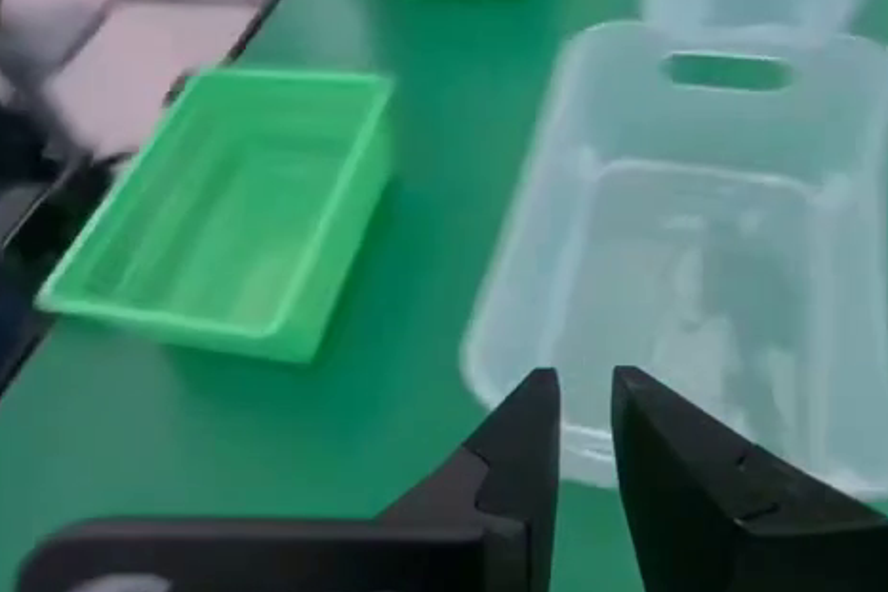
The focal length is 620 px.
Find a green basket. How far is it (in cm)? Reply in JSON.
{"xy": [208, 259], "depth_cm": 33.3}
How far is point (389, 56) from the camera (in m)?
0.414
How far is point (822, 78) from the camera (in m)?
0.273
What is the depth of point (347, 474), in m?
0.261
